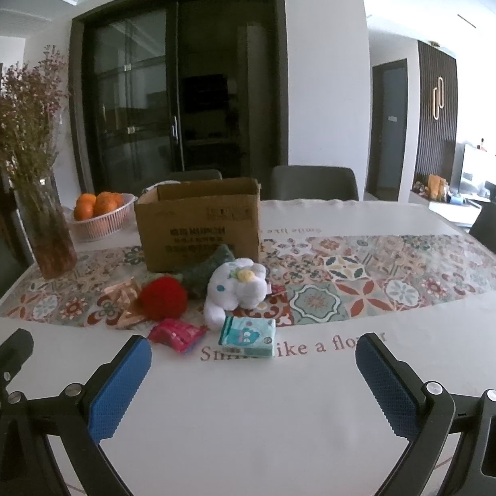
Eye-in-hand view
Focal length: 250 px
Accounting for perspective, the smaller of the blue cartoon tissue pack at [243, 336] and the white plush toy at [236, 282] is the blue cartoon tissue pack.
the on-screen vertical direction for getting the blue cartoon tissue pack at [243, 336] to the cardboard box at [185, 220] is up
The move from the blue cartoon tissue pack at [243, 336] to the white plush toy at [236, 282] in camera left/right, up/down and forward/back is 12 millimetres to the left, 68 millimetres up and 54 millimetres forward.
